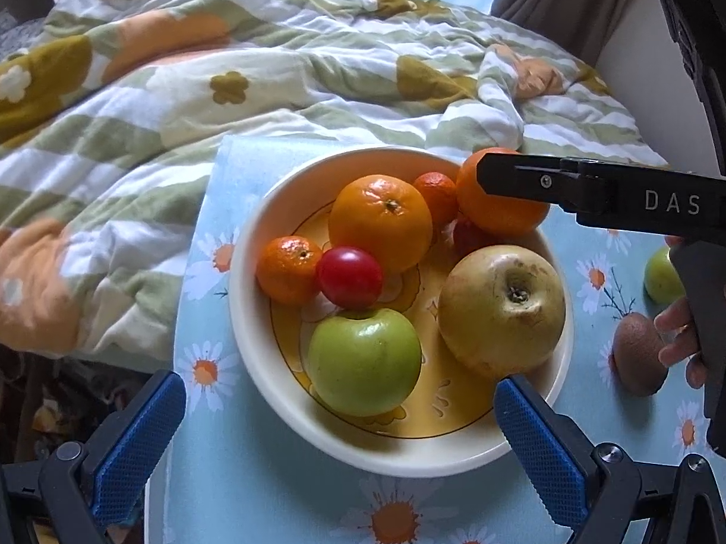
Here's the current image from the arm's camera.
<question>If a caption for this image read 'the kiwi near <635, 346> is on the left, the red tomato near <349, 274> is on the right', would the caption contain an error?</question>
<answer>yes</answer>
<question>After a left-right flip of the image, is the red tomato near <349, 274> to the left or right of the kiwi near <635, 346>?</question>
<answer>right</answer>
